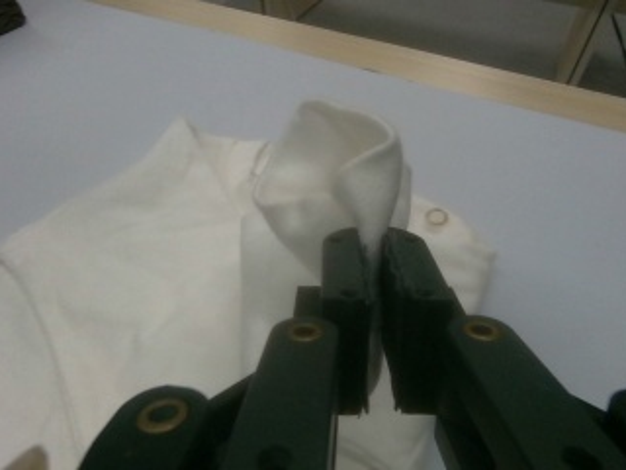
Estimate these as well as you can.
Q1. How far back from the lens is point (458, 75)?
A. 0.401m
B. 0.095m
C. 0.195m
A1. A.

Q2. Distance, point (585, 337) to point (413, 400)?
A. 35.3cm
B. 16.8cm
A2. B.

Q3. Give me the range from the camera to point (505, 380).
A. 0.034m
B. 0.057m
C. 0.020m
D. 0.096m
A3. B.

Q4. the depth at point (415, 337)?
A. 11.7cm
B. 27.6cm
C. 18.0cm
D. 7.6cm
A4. D.

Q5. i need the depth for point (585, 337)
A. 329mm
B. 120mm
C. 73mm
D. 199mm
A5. D.

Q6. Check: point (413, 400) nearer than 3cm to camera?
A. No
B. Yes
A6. A.

